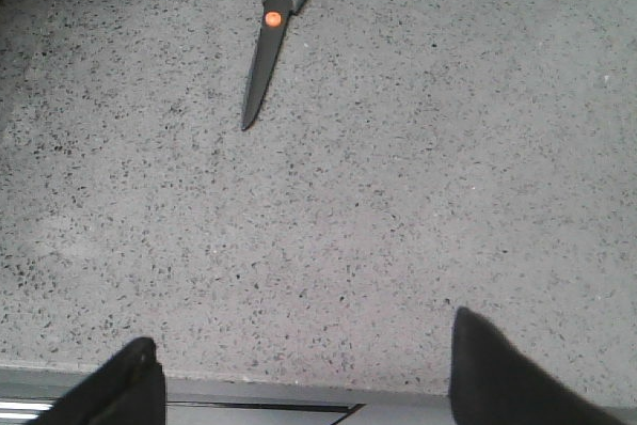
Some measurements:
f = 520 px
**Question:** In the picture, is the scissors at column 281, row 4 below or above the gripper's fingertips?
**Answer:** above

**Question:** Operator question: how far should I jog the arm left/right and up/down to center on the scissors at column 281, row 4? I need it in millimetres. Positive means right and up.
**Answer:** (-17, 85)

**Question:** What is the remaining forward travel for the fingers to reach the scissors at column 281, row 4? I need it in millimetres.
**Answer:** 257

